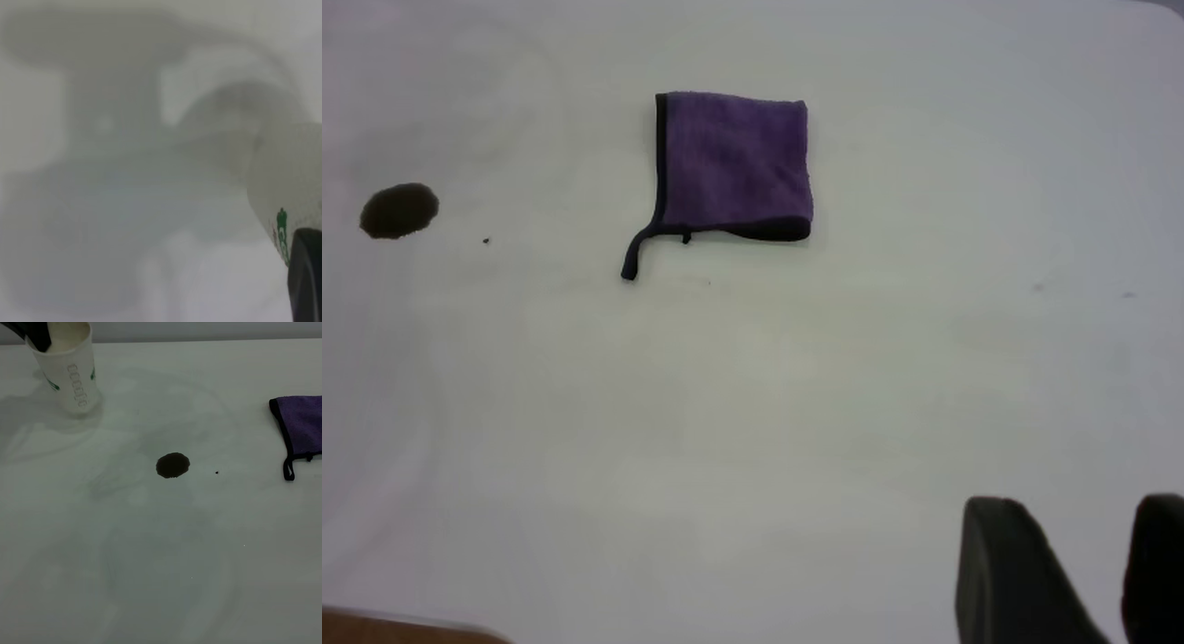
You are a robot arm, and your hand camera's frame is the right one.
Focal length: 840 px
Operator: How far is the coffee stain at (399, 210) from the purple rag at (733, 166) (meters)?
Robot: 0.229 m.
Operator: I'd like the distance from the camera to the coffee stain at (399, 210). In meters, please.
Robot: 0.572 m.
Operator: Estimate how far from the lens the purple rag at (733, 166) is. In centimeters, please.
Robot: 59.4 cm.
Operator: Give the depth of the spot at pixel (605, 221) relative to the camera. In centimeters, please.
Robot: 57.5 cm.
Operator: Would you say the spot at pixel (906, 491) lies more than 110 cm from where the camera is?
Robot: No.
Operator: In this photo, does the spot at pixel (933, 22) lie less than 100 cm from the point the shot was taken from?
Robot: Yes.
